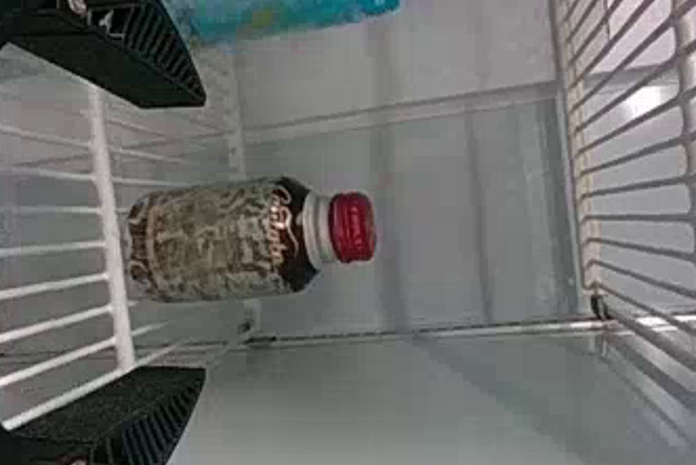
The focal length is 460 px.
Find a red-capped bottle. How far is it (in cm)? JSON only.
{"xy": [240, 240], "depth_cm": 22.5}
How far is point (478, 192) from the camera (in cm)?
38.3
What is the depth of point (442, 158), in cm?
38.5
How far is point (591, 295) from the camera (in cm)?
34.3
